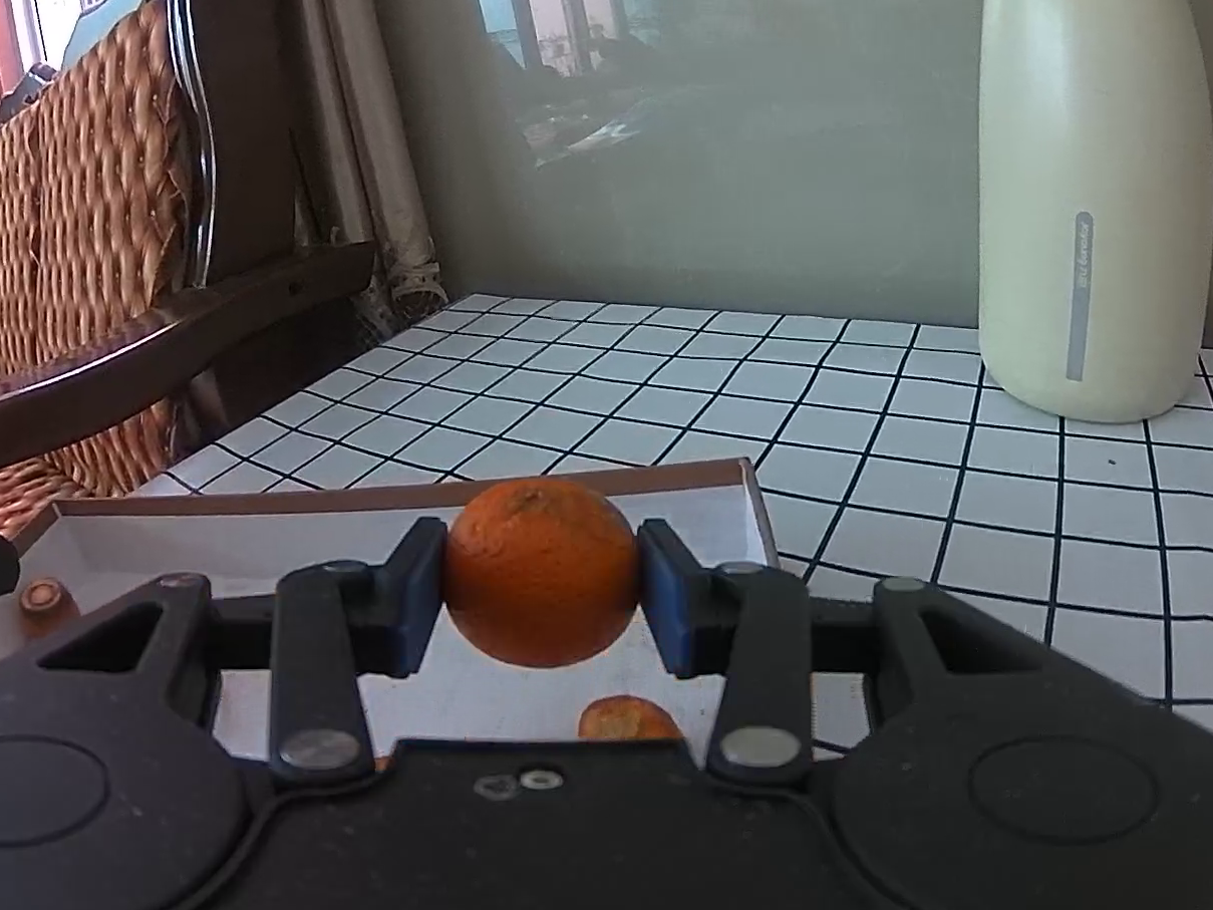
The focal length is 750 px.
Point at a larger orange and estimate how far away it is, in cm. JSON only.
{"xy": [541, 562], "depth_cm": 12.0}
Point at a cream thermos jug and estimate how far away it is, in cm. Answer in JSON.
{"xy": [1093, 81], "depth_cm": 23.9}
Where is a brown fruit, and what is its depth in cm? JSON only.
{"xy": [619, 715], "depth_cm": 18.6}
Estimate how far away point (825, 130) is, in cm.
45.2
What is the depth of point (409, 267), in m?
0.677
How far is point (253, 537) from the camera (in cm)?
29.7
